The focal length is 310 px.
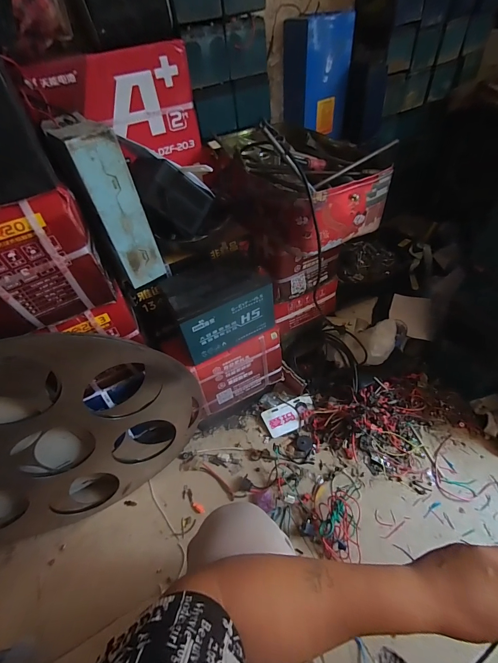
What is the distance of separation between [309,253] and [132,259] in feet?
1.104

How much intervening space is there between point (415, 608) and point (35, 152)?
648 mm

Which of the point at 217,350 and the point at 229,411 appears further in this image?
the point at 229,411

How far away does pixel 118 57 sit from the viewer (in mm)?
577

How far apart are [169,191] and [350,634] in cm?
62.5

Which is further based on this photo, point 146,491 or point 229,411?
point 229,411

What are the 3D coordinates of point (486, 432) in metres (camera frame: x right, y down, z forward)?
(0.639, 0.274, 0.847)

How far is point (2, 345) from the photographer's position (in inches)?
19.62

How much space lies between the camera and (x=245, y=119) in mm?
771

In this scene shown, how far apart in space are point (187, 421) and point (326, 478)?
398 millimetres

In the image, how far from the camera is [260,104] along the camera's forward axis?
2.498 ft

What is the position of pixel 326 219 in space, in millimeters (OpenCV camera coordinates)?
(141, -203, 569)

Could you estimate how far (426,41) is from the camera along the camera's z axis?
2.813 ft

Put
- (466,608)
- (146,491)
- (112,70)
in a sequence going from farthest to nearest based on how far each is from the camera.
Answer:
(146,491), (112,70), (466,608)

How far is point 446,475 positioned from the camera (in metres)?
0.807

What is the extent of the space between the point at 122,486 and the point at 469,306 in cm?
104.7

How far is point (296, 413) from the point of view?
0.950m

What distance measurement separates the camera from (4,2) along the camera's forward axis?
355 mm

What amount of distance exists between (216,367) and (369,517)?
50.9cm

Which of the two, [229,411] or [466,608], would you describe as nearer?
[466,608]

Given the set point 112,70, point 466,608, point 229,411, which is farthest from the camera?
point 229,411

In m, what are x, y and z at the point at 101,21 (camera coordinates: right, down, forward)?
(-0.256, -0.537, 0.543)

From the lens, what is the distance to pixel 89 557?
768 mm
